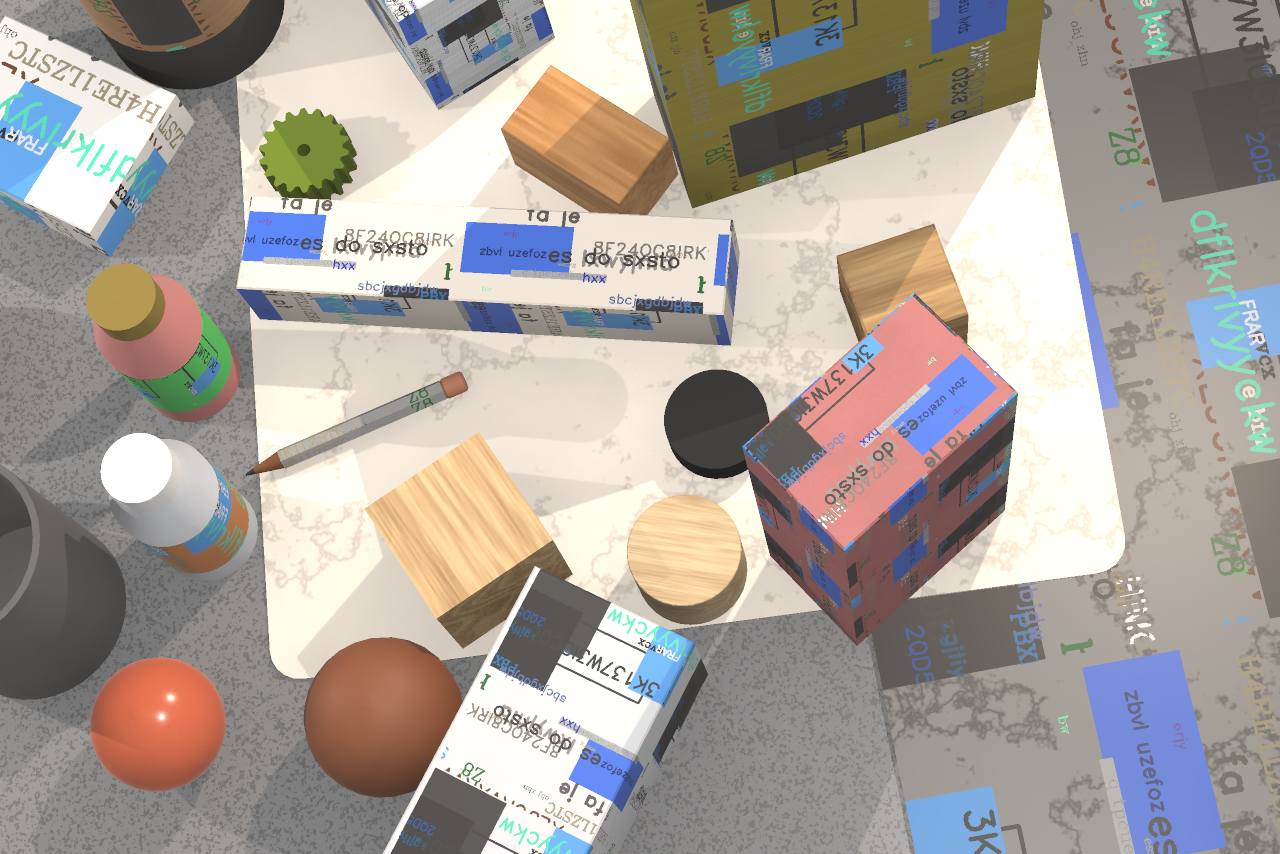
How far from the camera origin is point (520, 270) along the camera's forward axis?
1.021 m

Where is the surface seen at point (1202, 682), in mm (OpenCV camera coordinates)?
(406, 184, 1681)

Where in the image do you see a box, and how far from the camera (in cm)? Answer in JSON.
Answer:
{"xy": [491, 269], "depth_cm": 102.3}

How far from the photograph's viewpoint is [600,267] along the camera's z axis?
101.7 centimetres

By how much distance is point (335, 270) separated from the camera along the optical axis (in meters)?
1.031

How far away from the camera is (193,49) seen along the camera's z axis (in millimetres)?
1078

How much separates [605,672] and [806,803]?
0.362 ft

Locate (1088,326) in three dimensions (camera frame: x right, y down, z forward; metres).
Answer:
(0.341, -0.076, 1.773)

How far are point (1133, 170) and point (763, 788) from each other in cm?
95.7

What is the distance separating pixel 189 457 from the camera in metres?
0.972

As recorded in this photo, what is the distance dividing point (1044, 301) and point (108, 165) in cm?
43.1

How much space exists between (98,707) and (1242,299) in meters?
1.066

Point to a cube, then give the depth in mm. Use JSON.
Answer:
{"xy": [899, 276], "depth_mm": 996}

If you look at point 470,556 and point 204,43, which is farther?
point 204,43

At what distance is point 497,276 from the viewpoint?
3.351 feet

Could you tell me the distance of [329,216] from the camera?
104.0cm

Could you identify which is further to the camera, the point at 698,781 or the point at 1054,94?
the point at 1054,94

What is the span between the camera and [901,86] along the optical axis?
1.010 meters
